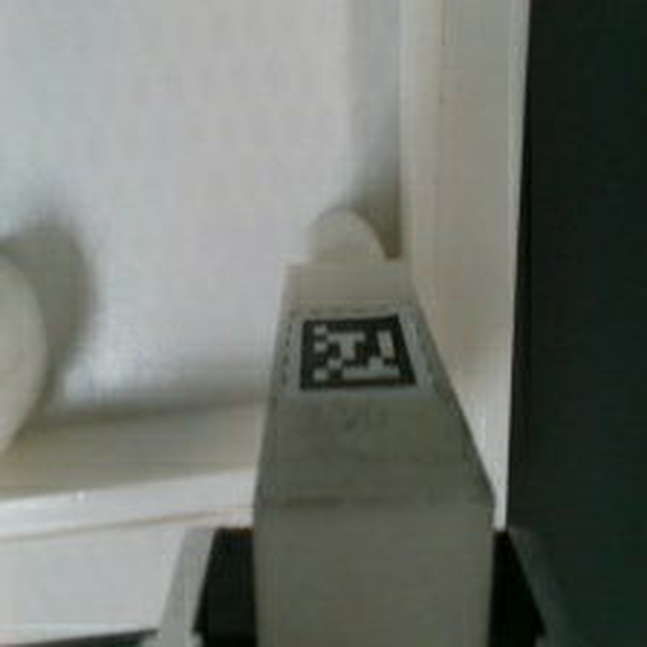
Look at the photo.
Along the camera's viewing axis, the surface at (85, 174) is 14.2 cm out.
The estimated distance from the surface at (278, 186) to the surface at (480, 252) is 6.2 cm.
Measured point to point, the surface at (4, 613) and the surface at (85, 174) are 8.2 cm apart.
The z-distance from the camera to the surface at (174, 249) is 14.7 cm.
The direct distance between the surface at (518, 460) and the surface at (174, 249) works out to 12.5 cm.
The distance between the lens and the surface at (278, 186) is 14.4 cm.
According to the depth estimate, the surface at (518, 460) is 16.3 cm from the camera.
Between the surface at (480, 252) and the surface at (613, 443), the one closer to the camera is the surface at (480, 252).
